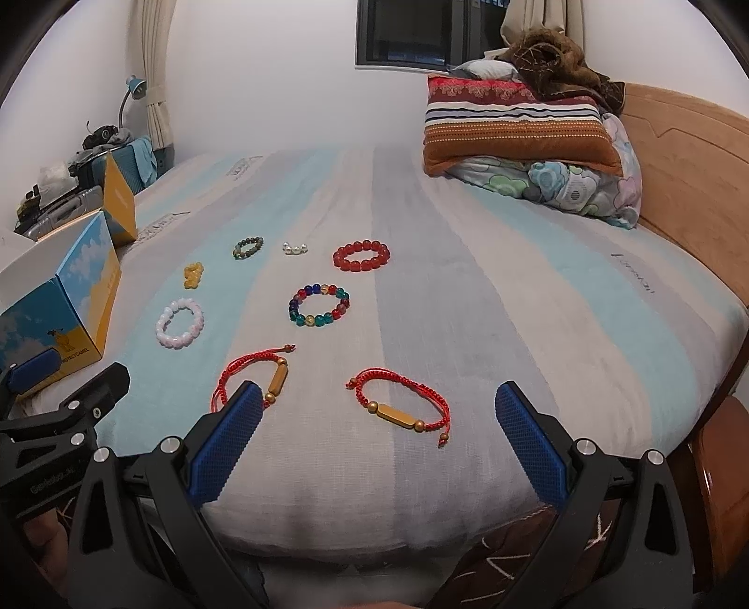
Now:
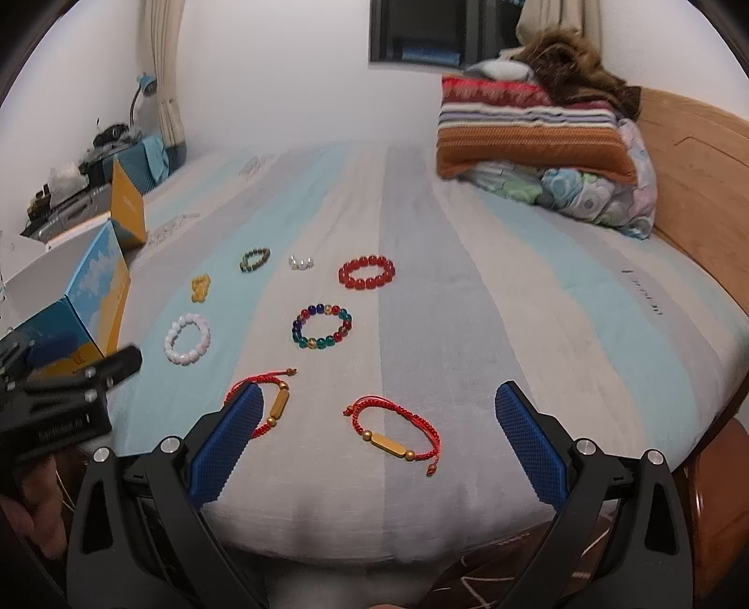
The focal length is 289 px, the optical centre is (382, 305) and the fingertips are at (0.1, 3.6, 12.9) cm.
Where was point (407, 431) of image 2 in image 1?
[414, 402]
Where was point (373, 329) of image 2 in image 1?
[372, 306]
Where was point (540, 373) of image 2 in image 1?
[543, 348]
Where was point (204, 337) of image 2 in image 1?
[198, 320]
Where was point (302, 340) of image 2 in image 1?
[299, 318]
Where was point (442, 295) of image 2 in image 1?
[439, 276]
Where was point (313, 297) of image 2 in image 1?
[309, 278]
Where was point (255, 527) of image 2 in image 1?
[254, 517]
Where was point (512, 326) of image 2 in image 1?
[510, 304]
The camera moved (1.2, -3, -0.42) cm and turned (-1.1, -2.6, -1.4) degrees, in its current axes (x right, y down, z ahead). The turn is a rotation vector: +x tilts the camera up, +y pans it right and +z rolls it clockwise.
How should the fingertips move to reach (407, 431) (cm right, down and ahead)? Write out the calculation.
Match in image 1: (414, 402)
Lens distortion: too large to triangulate
Depth ≈ 22.1 cm
Right of the camera ≈ 2.1 cm
Down from the camera ≈ 10.3 cm
Offset = (right, down, depth) − fingertips = (2.1, 10.3, 22.1) − (0.1, 3.6, 12.9) = (2.0, 6.7, 9.2) cm
Between the fingers? no
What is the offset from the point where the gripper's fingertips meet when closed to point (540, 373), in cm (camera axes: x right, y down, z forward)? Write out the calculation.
Match in image 1: (543, 348)
Lens distortion: too large to triangulate
Depth ≈ 26.7 cm
Right of the camera ≈ 16.7 cm
Down from the camera ≈ 7.1 cm
Offset = (right, down, depth) − fingertips = (16.7, 7.1, 26.7) − (0.1, 3.6, 12.9) = (16.6, 3.5, 13.8) cm
Between the fingers? no
